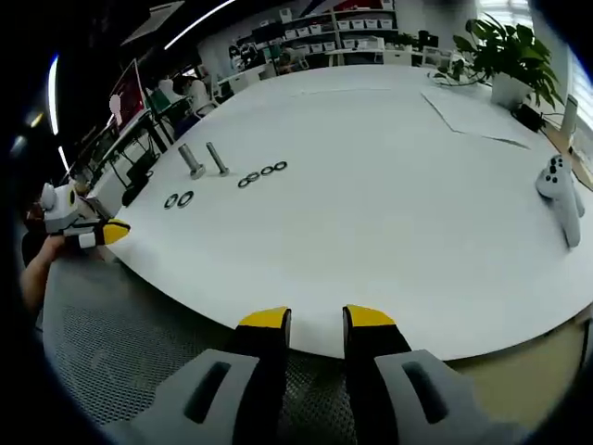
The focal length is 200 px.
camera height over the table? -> Approximately 146 mm.
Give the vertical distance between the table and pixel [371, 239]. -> Approximately 0 mm.
